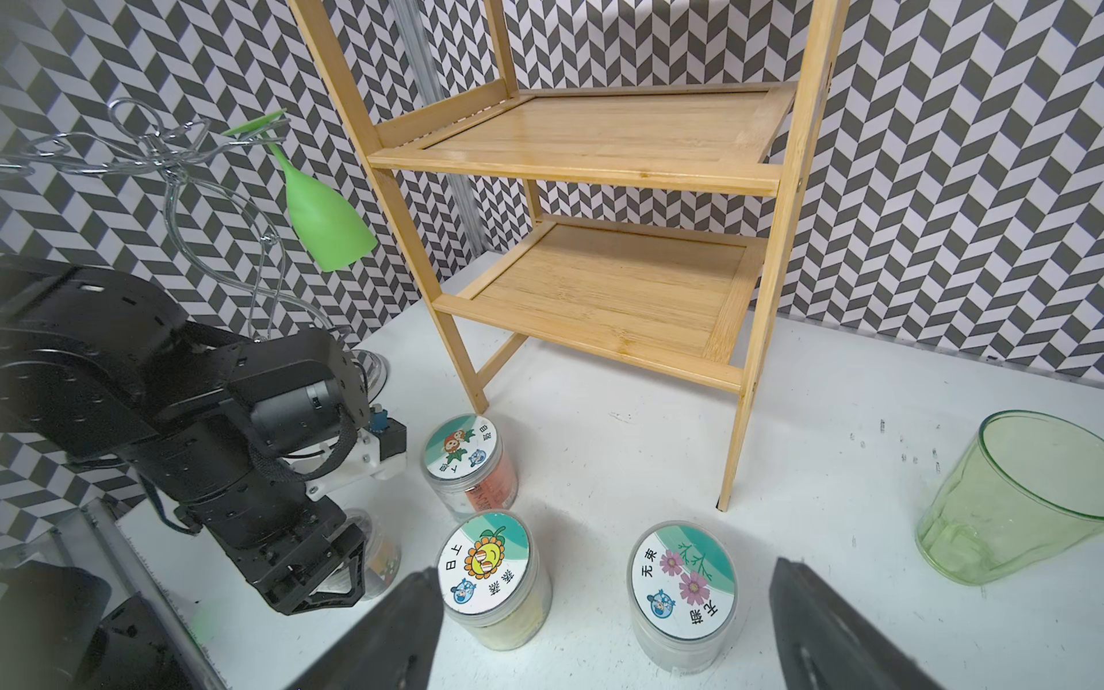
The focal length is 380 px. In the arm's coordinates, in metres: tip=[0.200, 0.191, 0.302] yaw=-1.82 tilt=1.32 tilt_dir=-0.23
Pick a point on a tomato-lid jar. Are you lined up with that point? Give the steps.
Tomato-lid jar: at (463, 448)
Going straight down, the gripper lands: below the picture
Error right in the picture ≈ -0.142 m
Error up in the picture ≈ 0.198 m
Picture right, in the arm's axes = (cos(yaw), sin(yaw)) = (cos(-1.82), sin(-1.82)) = (-0.247, -0.969)
Picture up, in the arm's axes = (-sin(yaw), cos(yaw)) = (0.969, -0.247)
Move = error right * picture right + error up * picture up = -0.142 * (-0.247, -0.969) + 0.198 * (0.969, -0.247) = (0.227, 0.089) m
Goal = tip + move = (0.200, 0.191) + (0.227, 0.089) = (0.427, 0.280) m
Length of the move = sqrt(0.227^2 + 0.089^2) = 0.244 m
Lined up (within 0.02 m)? 0.244 >= 0.02, so no
